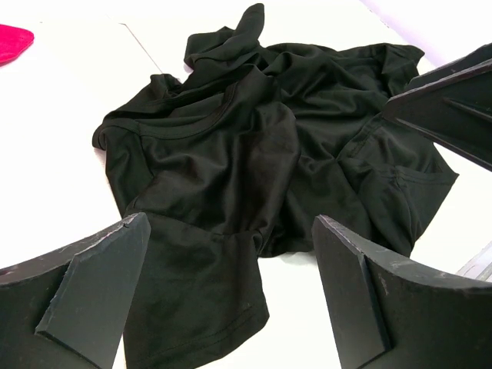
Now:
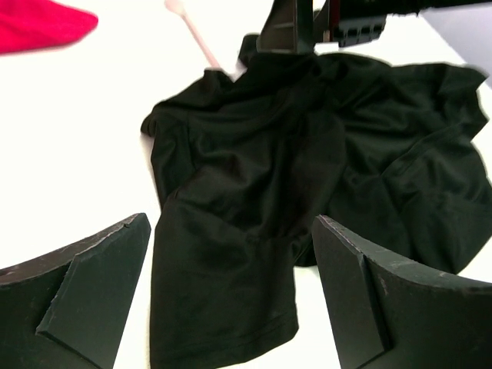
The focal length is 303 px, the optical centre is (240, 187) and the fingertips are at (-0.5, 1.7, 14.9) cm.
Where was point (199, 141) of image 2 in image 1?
[153, 148]
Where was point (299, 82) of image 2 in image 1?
[246, 78]
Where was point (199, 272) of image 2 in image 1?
[167, 277]
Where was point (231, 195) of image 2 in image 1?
[191, 197]
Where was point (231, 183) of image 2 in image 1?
[189, 185]
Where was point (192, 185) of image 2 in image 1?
[150, 193]
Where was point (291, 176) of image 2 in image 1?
[248, 171]
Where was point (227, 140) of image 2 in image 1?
[181, 143]
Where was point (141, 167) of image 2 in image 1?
[98, 181]
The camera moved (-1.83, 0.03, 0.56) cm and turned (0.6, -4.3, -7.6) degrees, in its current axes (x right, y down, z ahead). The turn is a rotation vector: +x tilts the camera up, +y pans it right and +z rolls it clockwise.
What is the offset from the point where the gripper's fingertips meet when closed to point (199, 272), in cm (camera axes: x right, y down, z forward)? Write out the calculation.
Match in image 1: (167, 277)
Lens distortion: small
Without the rotation = (167, 277) rotated by (-0.6, 4.3, 7.6) degrees = (179, 270)
Parallax in x = 179 - 199 = -20 px
Pixels from centre = 179 - 240 = -61 px
Depth = (focal length × move right - pixels from centre × move ahead) / parallax = (303 × (-1.83) - (-61) × 0.56) / (-20) = (-554.49 - (-34.16)) / (-20) = -520.33 / (-20) = 26.0 cm
Right of the camera = (x - centre x) × depth / focal length = (199 - 240) × 26.0 / 303 = -3.5 cm
Down from the camera = (y - centre y) × depth / focal length = (272 - 187) × 26.0 / 303 = 7.3 cm
From the fingertips = (right, down, depth) - fingertips = (-3.5, 7.3, 26.0) - (-0.5, 1.7, 14.9) = (-3.0, 5.6, 11.1) cm
Between the fingers? no
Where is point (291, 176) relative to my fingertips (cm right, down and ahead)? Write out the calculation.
Match in image 1: (248, 171)
Lens distortion: small
Without the rotation = (248, 171) rotated by (-0.6, 4.3, 7.6) degrees = (273, 177)
Parallax in x = 273 - 291 = -18 px
Pixels from centre = 273 - 240 = 33 px
Depth = (focal length × move right - pixels from centre × move ahead) / parallax = (303 × (-1.83) - 33 × 0.56) / (-18) = (-554.49 - 18.48) / (-18) = -572.97 / (-18) = 31.8 cm
Right of the camera = (x - centre x) × depth / focal length = (291 - 240) × 31.8 / 303 = 5.4 cm
Down from the camera = (y - centre y) × depth / focal length = (176 - 187) × 31.8 / 303 = -1.2 cm
From the fingertips = (right, down, depth) - fingertips = (5.4, -1.2, 31.8) - (-0.5, 1.7, 14.9) = (5.9, -2.9, 16.9) cm
Between the fingers? no
